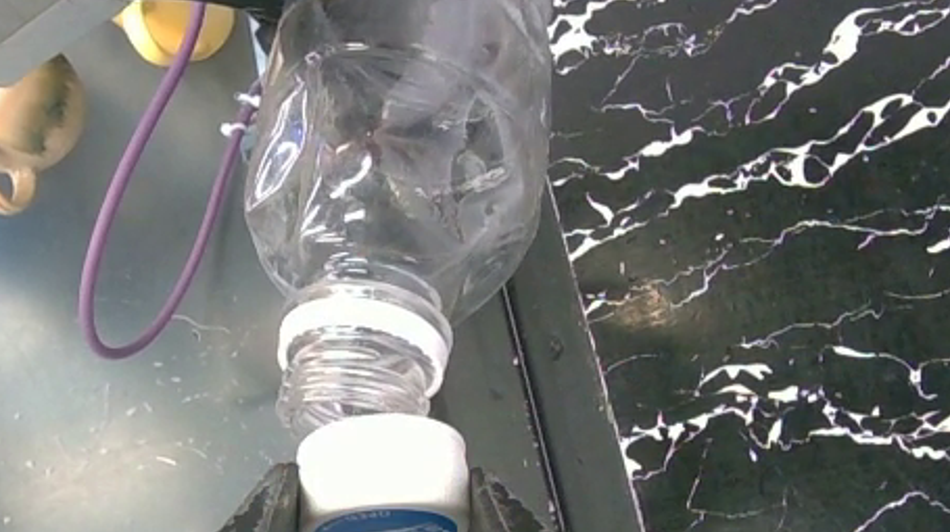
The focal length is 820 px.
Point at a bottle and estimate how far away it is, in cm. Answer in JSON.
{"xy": [401, 132], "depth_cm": 15.2}
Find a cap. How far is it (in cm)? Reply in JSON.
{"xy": [383, 476], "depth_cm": 12.7}
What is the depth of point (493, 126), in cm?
15.9
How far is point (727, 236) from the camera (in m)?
0.448
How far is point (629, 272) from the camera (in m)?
0.463
